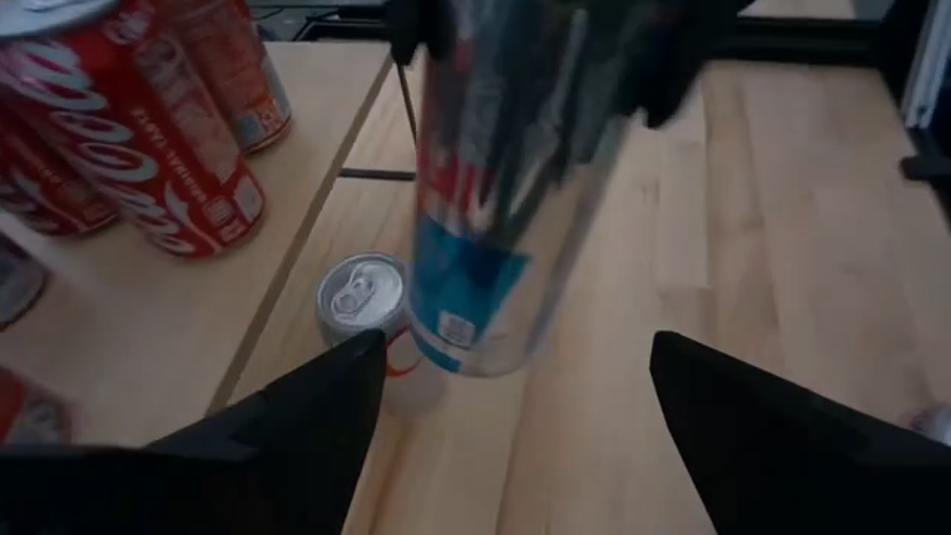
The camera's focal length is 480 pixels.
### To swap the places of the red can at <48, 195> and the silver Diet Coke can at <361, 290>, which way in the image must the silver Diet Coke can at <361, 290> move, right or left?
left

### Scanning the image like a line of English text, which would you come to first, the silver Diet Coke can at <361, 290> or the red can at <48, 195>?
the red can

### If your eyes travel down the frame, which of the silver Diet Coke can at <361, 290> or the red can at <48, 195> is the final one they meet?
the silver Diet Coke can

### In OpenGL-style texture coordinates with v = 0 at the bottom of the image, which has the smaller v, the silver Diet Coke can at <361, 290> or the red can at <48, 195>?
the silver Diet Coke can

